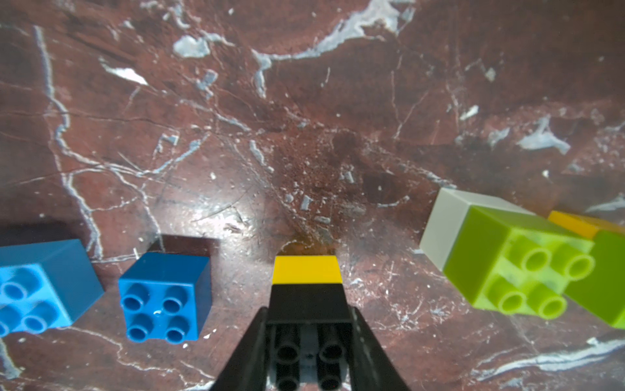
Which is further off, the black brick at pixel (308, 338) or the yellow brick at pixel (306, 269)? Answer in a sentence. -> The farther one is the yellow brick.
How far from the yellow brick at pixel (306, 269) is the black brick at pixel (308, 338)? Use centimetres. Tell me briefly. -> About 2.9 centimeters.
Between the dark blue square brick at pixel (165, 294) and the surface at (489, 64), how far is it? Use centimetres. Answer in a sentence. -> It's about 16.5 centimeters.
